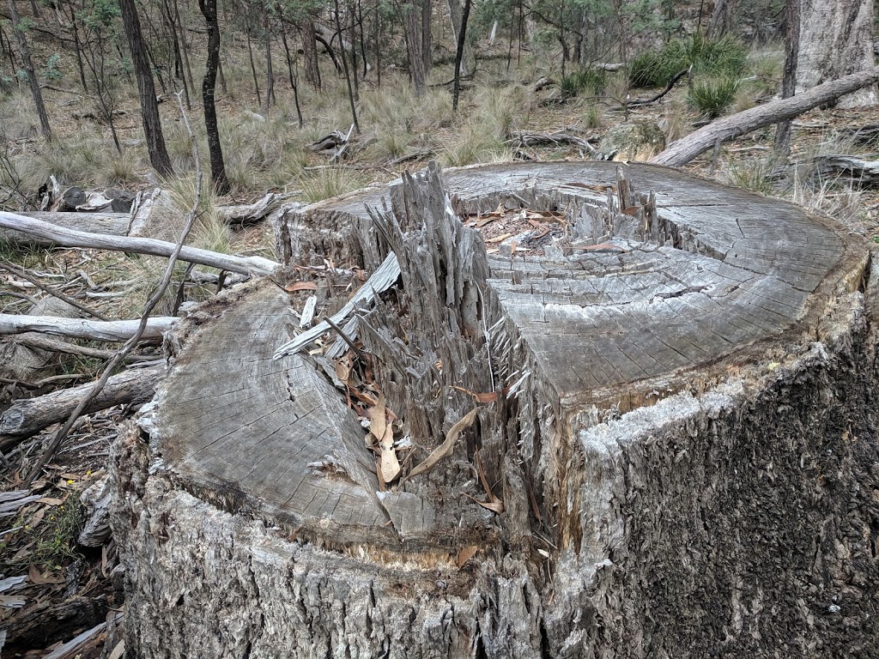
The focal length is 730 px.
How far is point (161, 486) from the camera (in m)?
1.57
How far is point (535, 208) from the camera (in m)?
2.35
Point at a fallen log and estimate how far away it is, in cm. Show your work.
Position in the image: (71, 223)
Opposite edges: (0, 232), (130, 219)
Size in the image = √((130 - 0)² + (232 - 219)²) = 131 px
True size ≈ 71.7 cm
Distance = focal length · true size / size in the image = 730 · 71.7 / 131 = 399.5 cm
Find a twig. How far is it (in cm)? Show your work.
Position in the image: (143, 317)
Opposite edges: (27, 485), (180, 93)
Size in the image = √((180 - 27)² + (485 - 93)²) = 421 px
True size ≈ 127.0 cm
Distance = focal length · true size / size in the image = 730 · 127.0 / 421 = 220.2 cm
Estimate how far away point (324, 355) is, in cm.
185.7
